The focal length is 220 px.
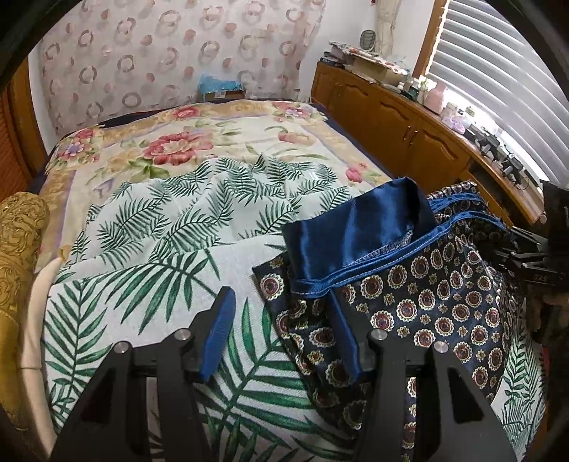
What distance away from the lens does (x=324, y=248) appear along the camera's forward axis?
0.122 metres

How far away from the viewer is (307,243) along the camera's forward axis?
0.122m

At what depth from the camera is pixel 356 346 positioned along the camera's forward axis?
72mm

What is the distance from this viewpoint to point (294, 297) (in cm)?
11.5

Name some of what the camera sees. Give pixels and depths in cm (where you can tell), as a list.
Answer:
- floral blanket [185,149]: 66.2 cm
- wooden cabinet [409,124]: 101.5 cm
- palm-leaf cloth [170,249]
- bed [213,142]: 71.4 cm
- gold cushion [18,267]

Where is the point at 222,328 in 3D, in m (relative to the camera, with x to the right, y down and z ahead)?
(-0.027, 0.042, 0.092)

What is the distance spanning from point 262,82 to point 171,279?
5.970ft

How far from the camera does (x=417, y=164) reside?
3.472 feet

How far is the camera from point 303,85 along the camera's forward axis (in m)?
1.615

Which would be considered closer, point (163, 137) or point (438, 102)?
point (163, 137)

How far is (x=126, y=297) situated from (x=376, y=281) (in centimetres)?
15.8

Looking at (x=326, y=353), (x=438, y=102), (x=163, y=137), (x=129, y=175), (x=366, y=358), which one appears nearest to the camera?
(x=366, y=358)

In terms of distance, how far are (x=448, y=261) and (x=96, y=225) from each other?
57.2cm

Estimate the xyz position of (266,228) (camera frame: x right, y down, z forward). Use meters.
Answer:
(-0.032, -0.015, 0.434)

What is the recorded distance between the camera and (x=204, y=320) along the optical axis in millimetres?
86

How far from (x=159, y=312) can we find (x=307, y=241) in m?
0.097

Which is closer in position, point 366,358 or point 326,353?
point 366,358

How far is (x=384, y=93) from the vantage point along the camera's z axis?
3.544 ft
